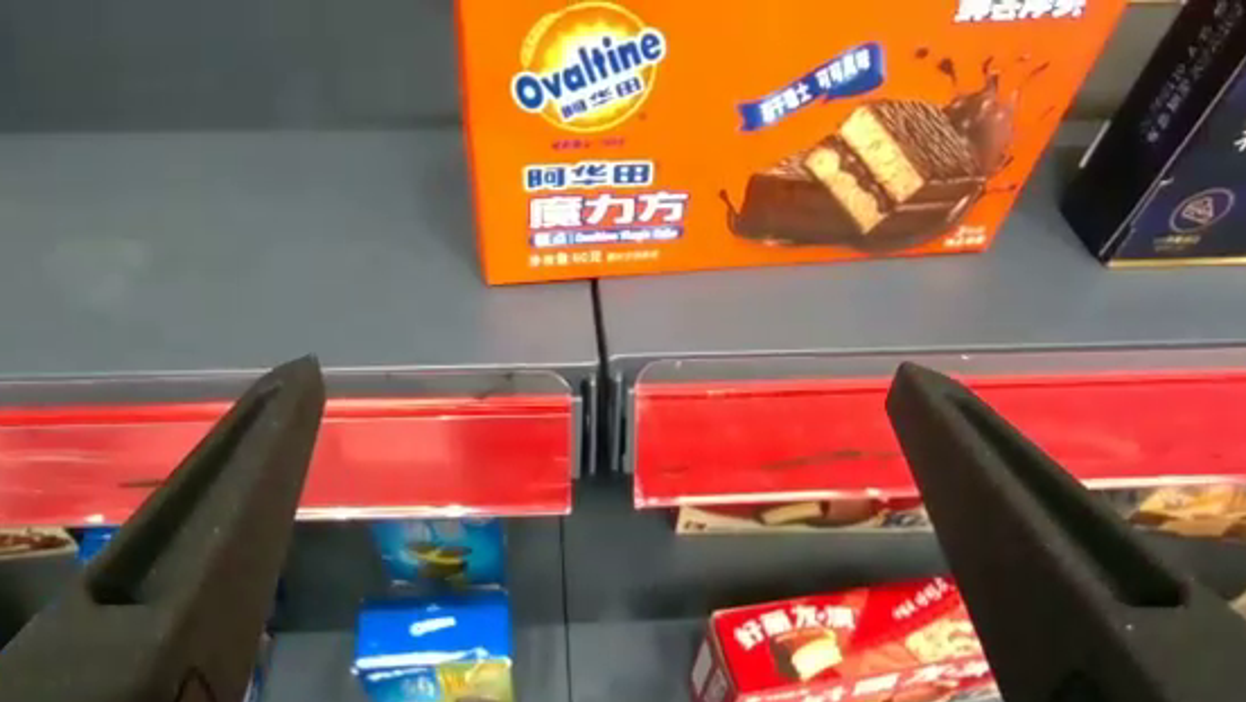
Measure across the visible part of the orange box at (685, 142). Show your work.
True size ≈ 19.1 cm
Opposite edges: (466, 142), (1048, 142)
Size in the image = 1048 - 466 = 582 px
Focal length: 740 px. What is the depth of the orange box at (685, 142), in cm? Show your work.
Distance = focal length × true size / size in the image = 740 × 19.1 / 582 = 24.3 cm
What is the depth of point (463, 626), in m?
0.477
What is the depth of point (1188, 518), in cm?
64.7
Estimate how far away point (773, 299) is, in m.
0.267
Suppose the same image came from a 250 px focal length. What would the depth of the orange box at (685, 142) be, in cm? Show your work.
Distance = focal length × true size / size in the image = 250 × 19.1 / 582 = 8.2 cm
